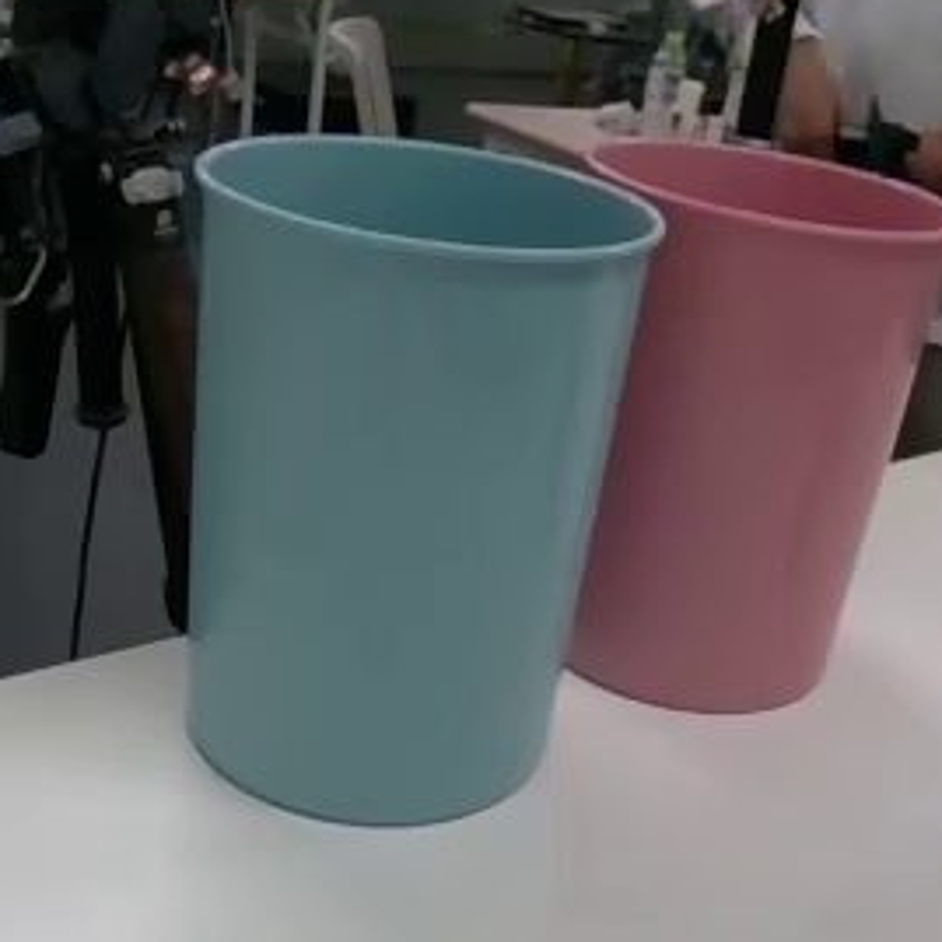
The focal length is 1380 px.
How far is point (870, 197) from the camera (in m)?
0.588
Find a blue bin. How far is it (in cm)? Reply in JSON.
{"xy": [404, 418], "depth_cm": 40.1}
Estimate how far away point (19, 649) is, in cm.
186.9
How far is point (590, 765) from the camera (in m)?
0.533
